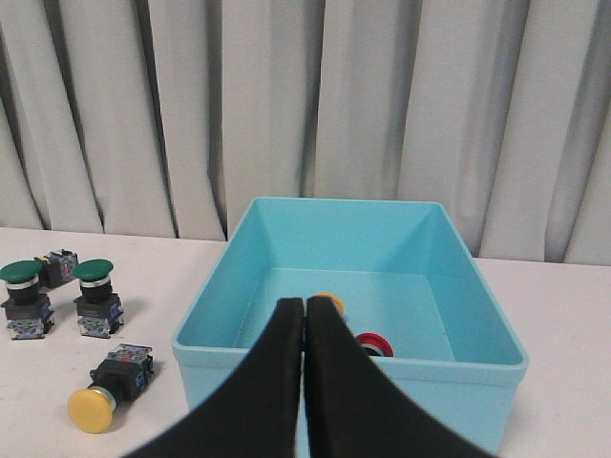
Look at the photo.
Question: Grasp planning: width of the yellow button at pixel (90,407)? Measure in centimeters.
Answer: 3.5 cm

